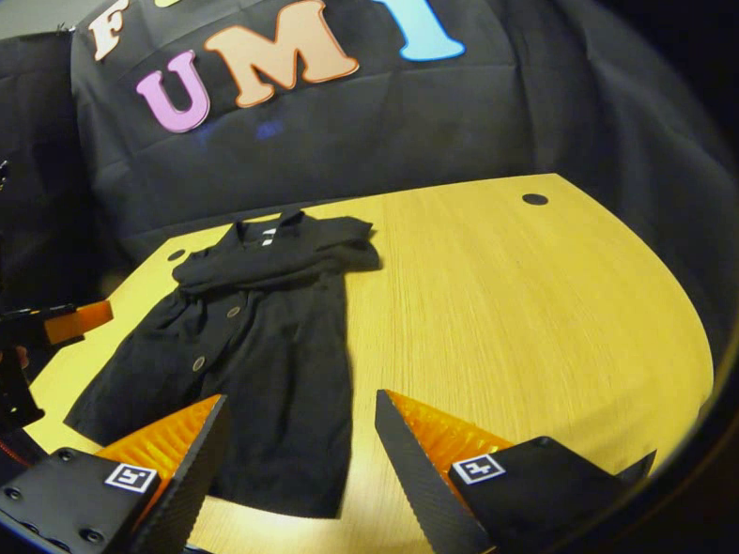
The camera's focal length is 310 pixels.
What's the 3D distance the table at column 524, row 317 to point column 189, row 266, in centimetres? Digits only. 52
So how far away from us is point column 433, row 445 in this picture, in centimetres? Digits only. 9
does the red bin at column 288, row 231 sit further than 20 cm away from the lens not in view
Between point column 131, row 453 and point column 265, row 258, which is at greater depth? point column 265, row 258
